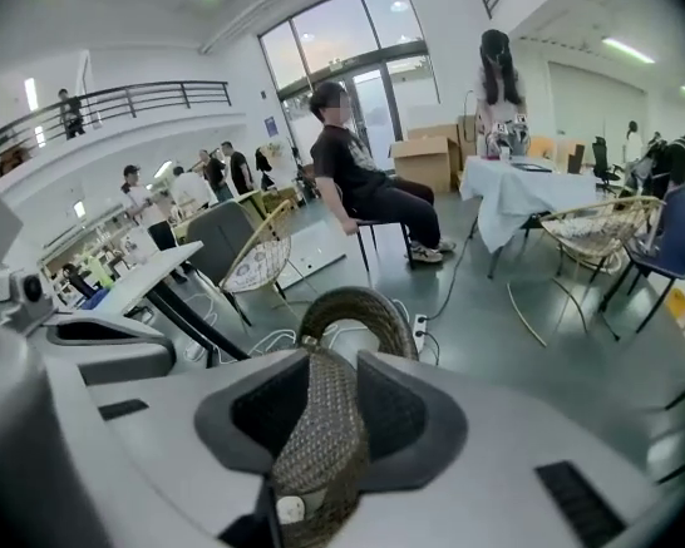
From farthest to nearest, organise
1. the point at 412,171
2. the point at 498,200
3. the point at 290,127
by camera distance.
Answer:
the point at 290,127 > the point at 412,171 > the point at 498,200

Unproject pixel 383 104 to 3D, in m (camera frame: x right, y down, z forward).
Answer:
(0.899, -3.486, 3.041)

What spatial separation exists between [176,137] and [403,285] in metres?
4.86

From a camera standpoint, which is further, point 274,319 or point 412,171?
point 412,171

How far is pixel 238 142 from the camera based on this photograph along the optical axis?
404.3 cm

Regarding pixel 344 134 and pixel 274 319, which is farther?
pixel 274 319

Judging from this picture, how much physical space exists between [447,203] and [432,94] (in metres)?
2.71

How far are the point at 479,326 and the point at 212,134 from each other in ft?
20.27

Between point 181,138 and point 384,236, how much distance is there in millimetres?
4699

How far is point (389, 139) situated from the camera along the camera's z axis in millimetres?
3500

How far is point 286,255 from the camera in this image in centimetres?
89.7

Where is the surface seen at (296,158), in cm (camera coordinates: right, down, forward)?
(-107.2, -273.4, 394.0)

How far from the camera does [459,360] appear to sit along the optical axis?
76.0 centimetres

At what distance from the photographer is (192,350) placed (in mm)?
1151

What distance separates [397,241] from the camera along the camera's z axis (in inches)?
66.04

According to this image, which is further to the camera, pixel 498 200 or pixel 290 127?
pixel 290 127

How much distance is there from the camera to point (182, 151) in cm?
341.2

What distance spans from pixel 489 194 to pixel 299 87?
4.82 m

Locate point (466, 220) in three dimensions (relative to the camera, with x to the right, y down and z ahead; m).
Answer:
(1.233, -0.515, 1.663)

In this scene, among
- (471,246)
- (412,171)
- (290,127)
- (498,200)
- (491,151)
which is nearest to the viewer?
(498,200)

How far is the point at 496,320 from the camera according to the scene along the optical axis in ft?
2.75

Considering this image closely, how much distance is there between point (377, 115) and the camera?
3239 mm

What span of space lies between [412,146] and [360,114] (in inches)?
82.18
